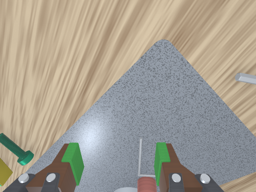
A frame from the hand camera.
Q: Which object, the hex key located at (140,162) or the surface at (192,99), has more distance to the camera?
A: The hex key located at (140,162).
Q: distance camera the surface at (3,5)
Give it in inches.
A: 5 inches.
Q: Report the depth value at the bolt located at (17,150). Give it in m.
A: 0.20 metres.
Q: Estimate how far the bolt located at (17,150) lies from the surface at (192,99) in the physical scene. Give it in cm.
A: 23 centimetres.
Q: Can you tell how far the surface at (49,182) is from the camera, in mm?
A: 78 millimetres.
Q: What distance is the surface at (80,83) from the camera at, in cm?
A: 16 centimetres.
